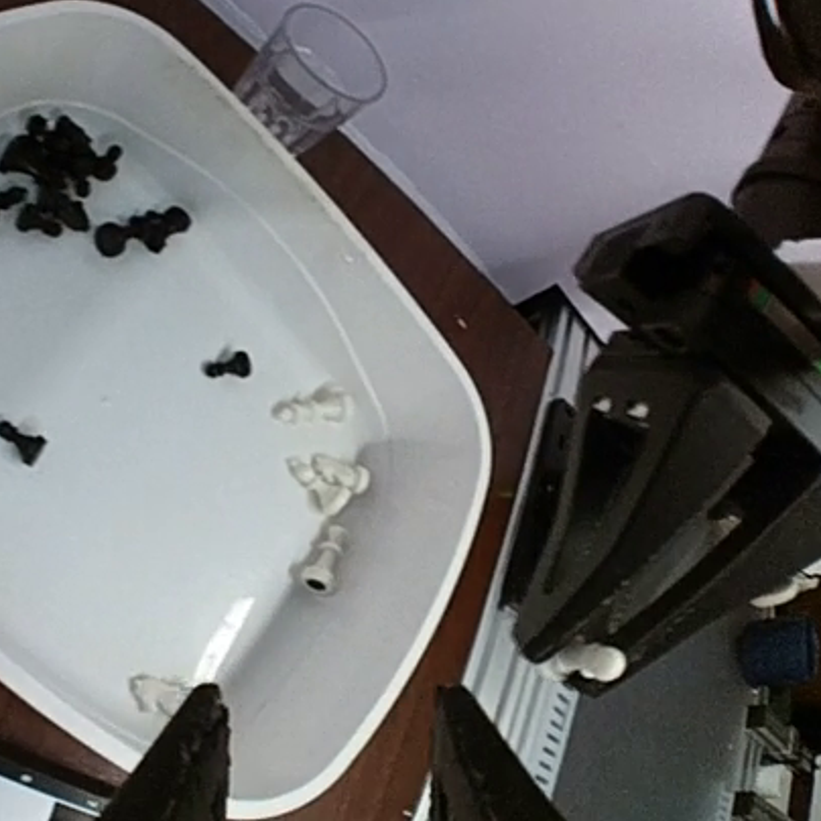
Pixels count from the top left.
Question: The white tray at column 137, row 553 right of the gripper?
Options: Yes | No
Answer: No

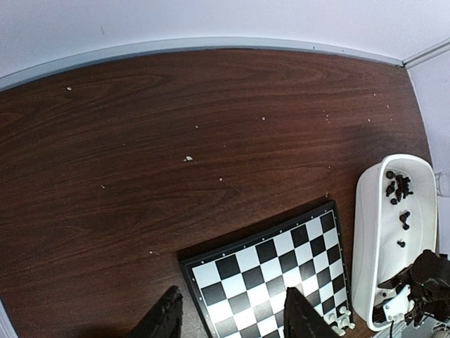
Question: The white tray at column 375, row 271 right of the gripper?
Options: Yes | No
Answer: Yes

